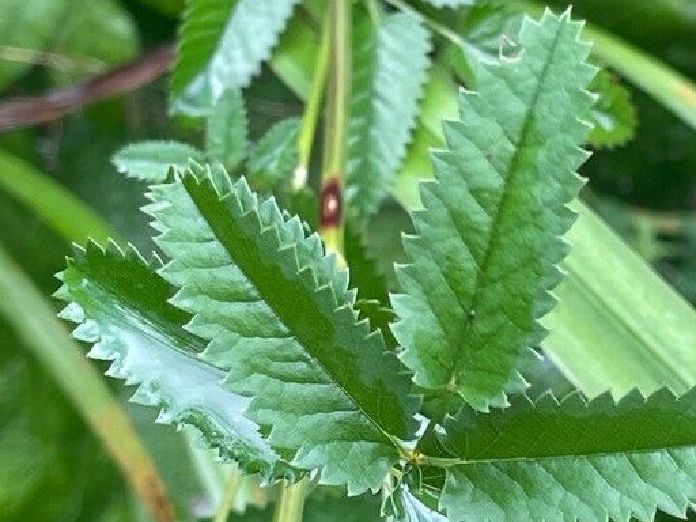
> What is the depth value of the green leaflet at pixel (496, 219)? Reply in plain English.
The depth is 14.1 cm.
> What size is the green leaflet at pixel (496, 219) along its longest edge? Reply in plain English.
3.9 cm.
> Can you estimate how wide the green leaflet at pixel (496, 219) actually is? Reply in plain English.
Somewhere near 1.5 cm.
